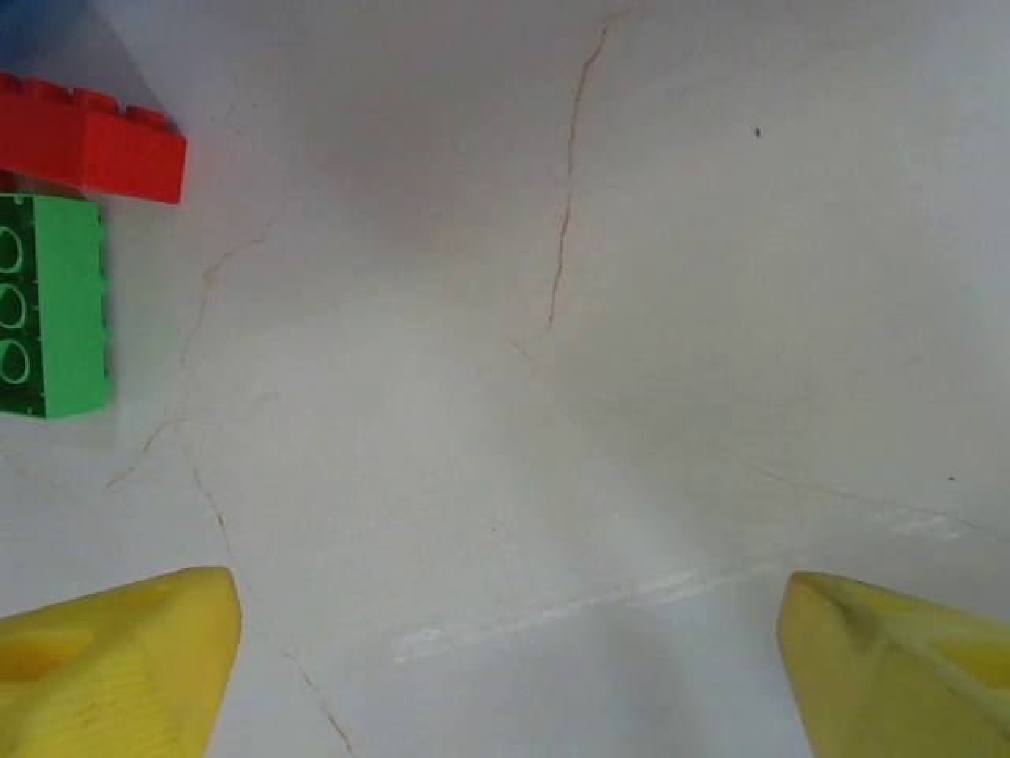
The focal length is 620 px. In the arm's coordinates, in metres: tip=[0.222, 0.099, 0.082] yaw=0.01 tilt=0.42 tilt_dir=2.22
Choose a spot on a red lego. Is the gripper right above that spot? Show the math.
Red lego: pixel (65, 138)
Where the gripper would land: (579, 473)
Gap right in the image: about -0.125 m
Gap up in the image: about 0.084 m
Image right, in the arm's axes = (cos(yaw), sin(yaw)) = (cos(0.01), sin(0.01)) = (1.000, 0.010)
Image up, in the arm's axes = (-sin(yaw), cos(yaw)) = (-0.010, 1.000)
Move = gap right * image right + gap up * image up = -0.125 * (1.000, 0.010) + 0.084 * (-0.010, 1.000) = (-0.126, 0.083) m
New position = tip + move = (0.222, 0.099) + (-0.126, 0.083) = (0.096, 0.182) m
Distance to move = sqrt((-0.126)^2 + 0.083^2) = 0.151 m
Lined up (within 0.02 m)? 0.151 >= 0.02, so no
